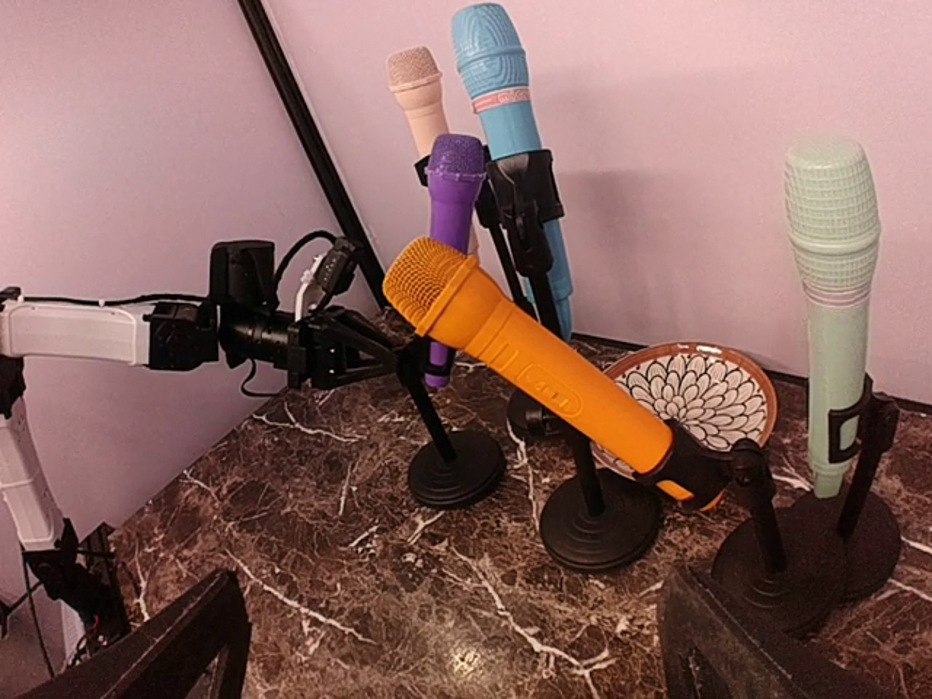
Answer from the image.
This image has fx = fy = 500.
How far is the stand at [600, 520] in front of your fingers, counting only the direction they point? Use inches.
It's 9.7 in.

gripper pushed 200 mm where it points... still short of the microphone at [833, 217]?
No

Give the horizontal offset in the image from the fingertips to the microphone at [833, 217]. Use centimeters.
Probably 15.0 cm to the right.

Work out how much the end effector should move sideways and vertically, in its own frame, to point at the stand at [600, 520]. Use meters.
Move 0.129 m to the right and 0.225 m down.

